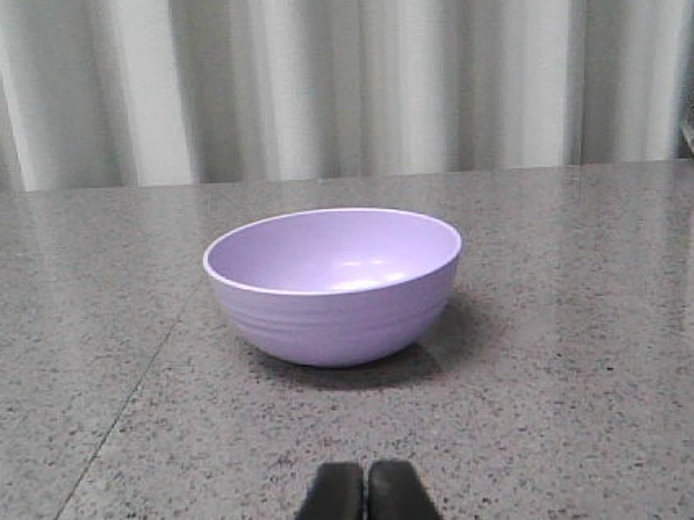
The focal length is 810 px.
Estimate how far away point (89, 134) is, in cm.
82.1
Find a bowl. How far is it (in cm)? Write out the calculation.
Position in the image: (356, 304)
Opposite edges: (213, 287), (450, 287)
Size in pixels = 450 − 213 = 237 px
Physical size ≈ 11.3 cm
Depth = focal length × physical size ÷ size in pixels = 810 × 11.3 ÷ 237 = 38.6 cm
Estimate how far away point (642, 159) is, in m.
0.811
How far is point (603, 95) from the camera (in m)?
0.803
